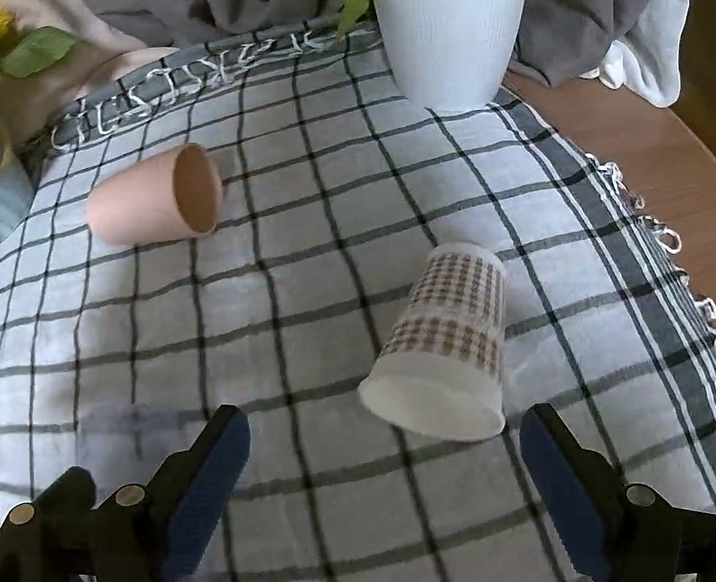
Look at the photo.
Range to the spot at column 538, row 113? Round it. 34 cm
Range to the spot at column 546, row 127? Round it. 33 cm
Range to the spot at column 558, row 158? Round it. 32 cm
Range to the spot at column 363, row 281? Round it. 28 cm
